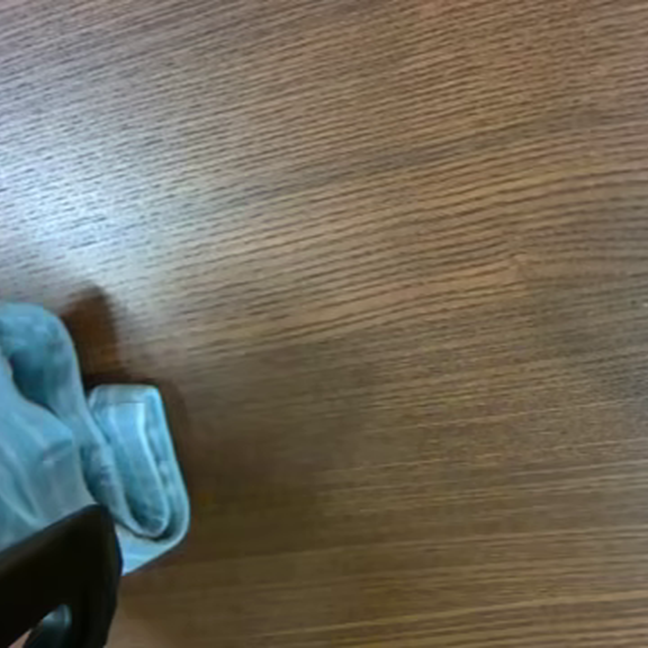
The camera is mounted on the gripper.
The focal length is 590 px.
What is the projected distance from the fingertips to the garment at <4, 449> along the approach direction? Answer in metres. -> 0.093 metres
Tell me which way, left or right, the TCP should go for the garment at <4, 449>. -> left
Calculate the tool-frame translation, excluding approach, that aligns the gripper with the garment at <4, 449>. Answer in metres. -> left by 0.144 metres, then down by 0.054 metres
